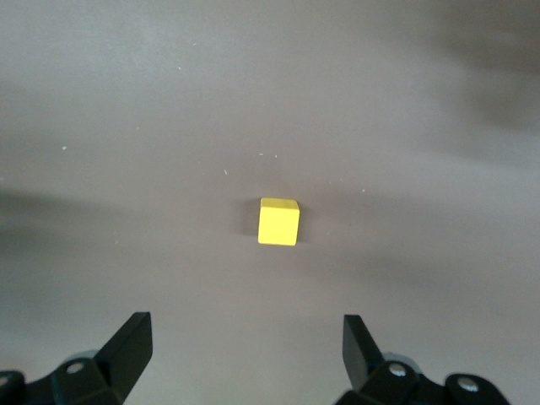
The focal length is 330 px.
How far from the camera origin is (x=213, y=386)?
1.801ft

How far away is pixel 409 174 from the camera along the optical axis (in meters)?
0.449

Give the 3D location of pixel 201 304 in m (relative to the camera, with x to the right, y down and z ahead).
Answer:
(-0.110, 0.155, 0.504)

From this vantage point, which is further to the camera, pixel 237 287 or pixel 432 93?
pixel 237 287

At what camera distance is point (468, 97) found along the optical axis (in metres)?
0.422

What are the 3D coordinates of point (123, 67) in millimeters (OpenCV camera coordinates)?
(-189, -173, 411)

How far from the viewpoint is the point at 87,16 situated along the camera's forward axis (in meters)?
0.396

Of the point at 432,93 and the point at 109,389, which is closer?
the point at 109,389

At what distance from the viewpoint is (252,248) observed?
47.9 cm

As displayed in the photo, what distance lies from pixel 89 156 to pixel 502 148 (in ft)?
1.847

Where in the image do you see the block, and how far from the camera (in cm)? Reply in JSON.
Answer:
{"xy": [278, 221], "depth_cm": 41.6}

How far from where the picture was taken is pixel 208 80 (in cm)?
41.6

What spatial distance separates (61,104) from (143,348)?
15.97 inches

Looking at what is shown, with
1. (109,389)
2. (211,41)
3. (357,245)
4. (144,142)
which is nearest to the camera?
(109,389)

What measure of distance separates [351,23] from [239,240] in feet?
1.050

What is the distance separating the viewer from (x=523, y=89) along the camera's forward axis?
0.419 metres

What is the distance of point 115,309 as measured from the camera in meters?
0.507

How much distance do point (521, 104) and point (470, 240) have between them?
196 mm
